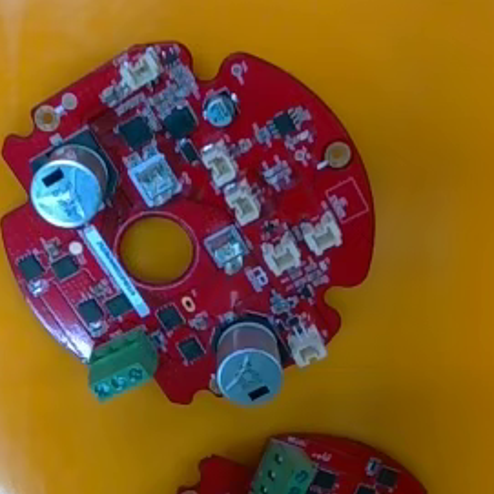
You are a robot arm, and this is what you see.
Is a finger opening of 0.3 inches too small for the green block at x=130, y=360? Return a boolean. true
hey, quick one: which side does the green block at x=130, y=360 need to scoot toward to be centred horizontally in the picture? right
